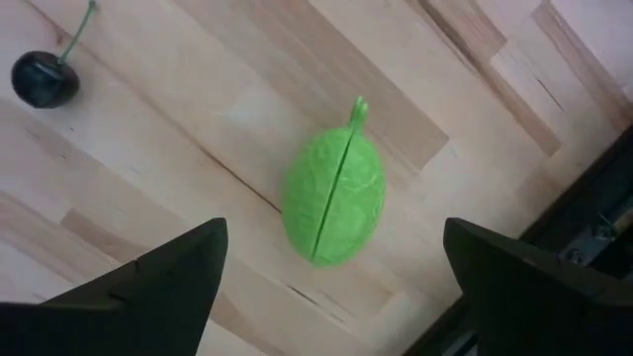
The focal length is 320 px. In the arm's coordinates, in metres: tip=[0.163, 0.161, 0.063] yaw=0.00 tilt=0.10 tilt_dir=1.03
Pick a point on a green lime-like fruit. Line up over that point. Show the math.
Green lime-like fruit: at (334, 193)
Spot straight below the gripper: (334, 198)
Offset right in the picture ≈ 0.000 m
Offset up in the picture ≈ 0.002 m
Picture right, in the arm's axes = (cos(yaw), sin(yaw)) = (cos(0.00), sin(0.00)) = (1.000, 0.000)
Picture up, in the arm's axes = (-sin(yaw), cos(yaw)) = (0.000, 1.000)
Move = offset right * picture right + offset up * picture up = 0.000 * (1.000, 0.000) + 0.002 * (0.000, 1.000) = (0.000, 0.002) m
Goal = tip + move = (0.163, 0.161) + (0.000, 0.002) = (0.163, 0.163) m
Length of the move = sqrt(0.000^2 + 0.002^2) = 0.002 m
Lined up before moving (within 0.02 m)? 0.002 < 0.02, so yes
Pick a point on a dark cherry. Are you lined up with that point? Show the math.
Dark cherry: at (45, 80)
Spot straight below the gripper: (334, 198)
Offset right in the picture ≈ -0.128 m
Offset up in the picture ≈ 0.049 m
Picture right, in the arm's axes = (cos(yaw), sin(yaw)) = (cos(0.00), sin(0.00)) = (1.000, 0.000)
Picture up, in the arm's axes = (-sin(yaw), cos(yaw)) = (0.000, 1.000)
Move = offset right * picture right + offset up * picture up = -0.128 * (1.000, 0.000) + 0.049 * (0.000, 1.000) = (-0.128, 0.049) m
Goal = tip + move = (0.163, 0.161) + (-0.128, 0.049) = (0.035, 0.210) m
Length of the move = sqrt((-0.128)^2 + 0.049^2) = 0.137 m
Lined up (within 0.02 m)? 0.137 >= 0.02, so no
